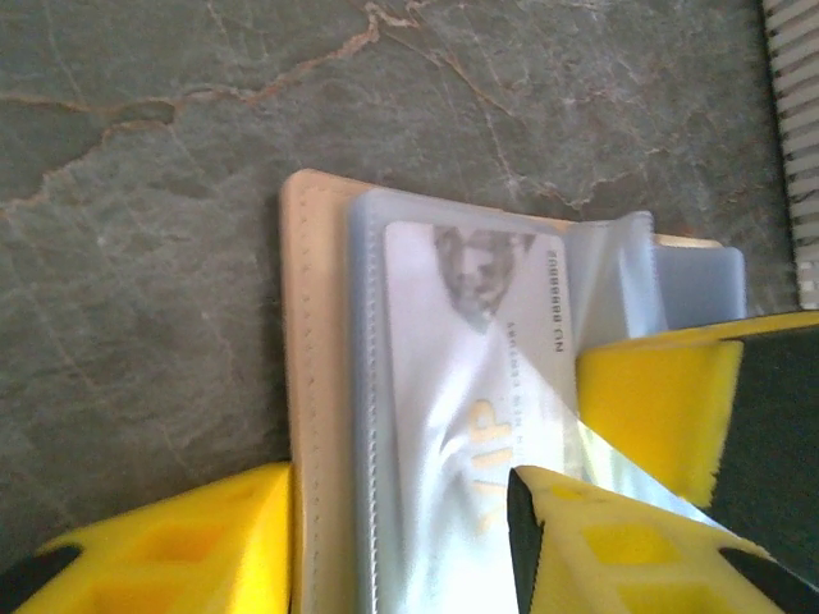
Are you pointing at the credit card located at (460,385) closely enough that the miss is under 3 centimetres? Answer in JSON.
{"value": true}
